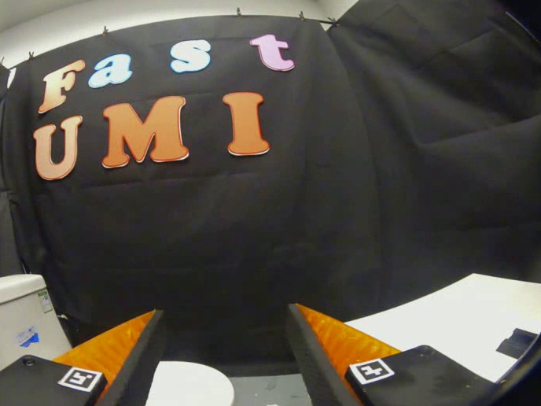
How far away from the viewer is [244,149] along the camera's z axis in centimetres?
110.5

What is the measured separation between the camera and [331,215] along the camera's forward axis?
1138 millimetres

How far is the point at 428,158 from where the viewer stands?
100.6 cm

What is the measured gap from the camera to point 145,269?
1010 millimetres

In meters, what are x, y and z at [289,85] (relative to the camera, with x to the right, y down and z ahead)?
(0.119, -0.667, 1.162)

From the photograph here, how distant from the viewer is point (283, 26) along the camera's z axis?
118.6 centimetres

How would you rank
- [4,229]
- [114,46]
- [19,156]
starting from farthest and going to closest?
[114,46] > [19,156] > [4,229]

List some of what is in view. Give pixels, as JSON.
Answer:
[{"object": "toilet lid", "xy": [189, 400]}]

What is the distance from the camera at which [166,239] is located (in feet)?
3.384

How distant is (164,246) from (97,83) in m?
1.081

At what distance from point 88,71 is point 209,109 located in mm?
825

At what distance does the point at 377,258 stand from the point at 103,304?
1.367m

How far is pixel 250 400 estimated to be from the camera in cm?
78.4

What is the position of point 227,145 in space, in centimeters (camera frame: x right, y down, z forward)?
(-18.2, -29.2, 109.5)

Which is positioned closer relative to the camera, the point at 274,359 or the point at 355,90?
the point at 274,359

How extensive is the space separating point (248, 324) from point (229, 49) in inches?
62.07

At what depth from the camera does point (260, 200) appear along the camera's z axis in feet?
3.613

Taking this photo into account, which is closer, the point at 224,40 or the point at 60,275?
the point at 60,275
